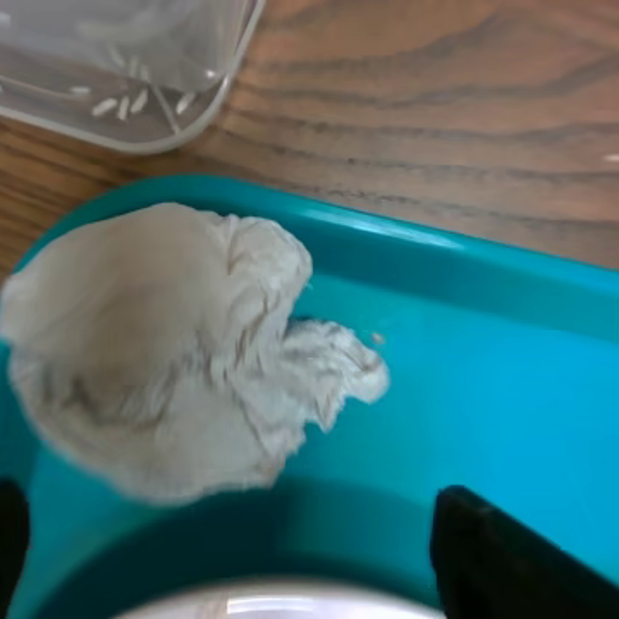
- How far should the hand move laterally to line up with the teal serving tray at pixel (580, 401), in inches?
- 3.6 inches right.
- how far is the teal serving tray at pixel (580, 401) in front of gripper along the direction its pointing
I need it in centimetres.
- Approx. 4.8 centimetres.
